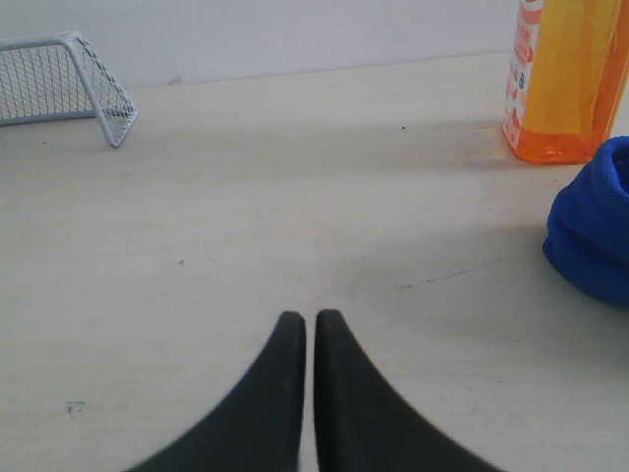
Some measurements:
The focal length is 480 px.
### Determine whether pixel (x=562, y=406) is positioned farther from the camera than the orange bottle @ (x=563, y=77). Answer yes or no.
no

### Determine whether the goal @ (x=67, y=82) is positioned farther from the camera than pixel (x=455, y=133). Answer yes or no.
yes

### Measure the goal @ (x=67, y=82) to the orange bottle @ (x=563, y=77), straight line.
around 52.9cm

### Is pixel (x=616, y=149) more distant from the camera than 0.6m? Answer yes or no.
no

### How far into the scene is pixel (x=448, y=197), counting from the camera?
around 41.3cm

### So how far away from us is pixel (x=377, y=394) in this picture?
around 8.0cm

